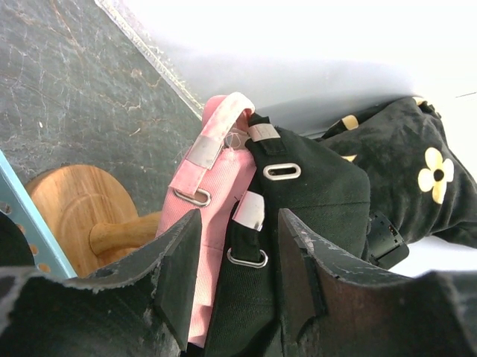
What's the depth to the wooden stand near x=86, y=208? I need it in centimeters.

~28.2 centimetres

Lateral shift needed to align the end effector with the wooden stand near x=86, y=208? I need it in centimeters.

14.9 centimetres left

